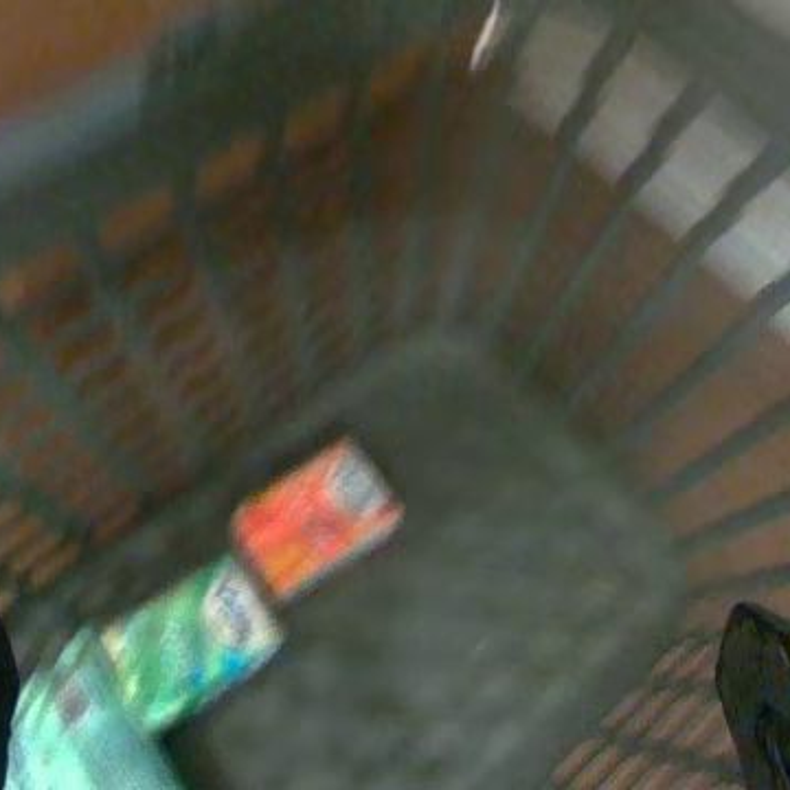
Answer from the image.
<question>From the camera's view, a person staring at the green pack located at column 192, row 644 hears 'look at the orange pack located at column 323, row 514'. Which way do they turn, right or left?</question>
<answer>right</answer>
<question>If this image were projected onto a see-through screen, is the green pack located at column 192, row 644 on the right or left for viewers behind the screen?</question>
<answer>right</answer>
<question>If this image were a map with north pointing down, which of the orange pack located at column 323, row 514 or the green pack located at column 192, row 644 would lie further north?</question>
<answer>the green pack</answer>
